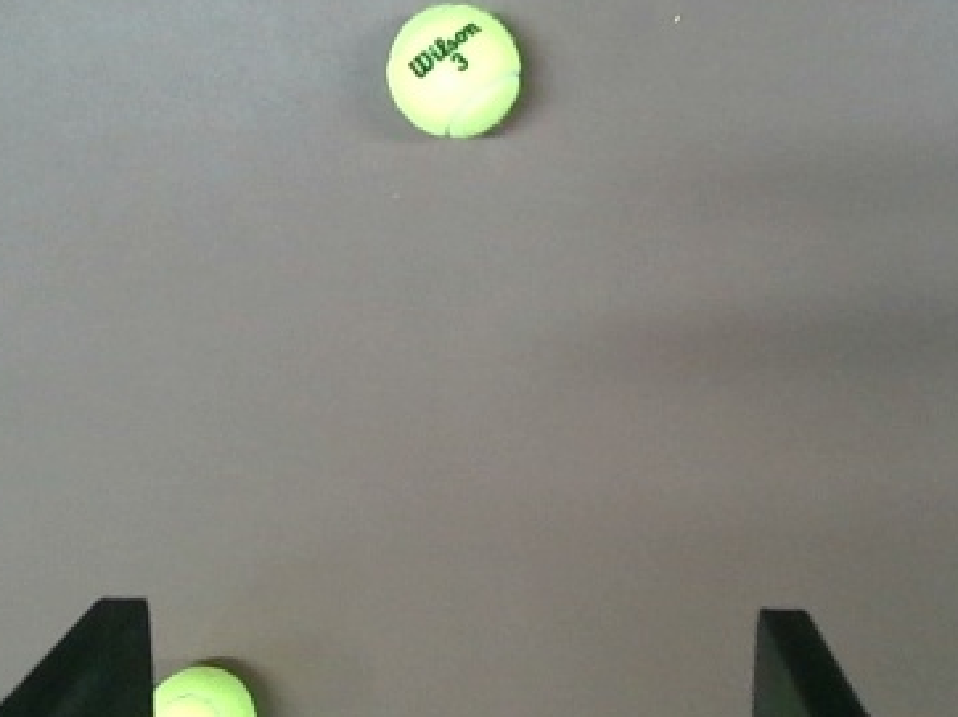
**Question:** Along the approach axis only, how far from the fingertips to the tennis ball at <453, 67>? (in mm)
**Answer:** 356

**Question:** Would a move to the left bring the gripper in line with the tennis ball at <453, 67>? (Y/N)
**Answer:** Y

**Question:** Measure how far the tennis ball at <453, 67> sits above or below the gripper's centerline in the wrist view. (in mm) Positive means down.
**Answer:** -136

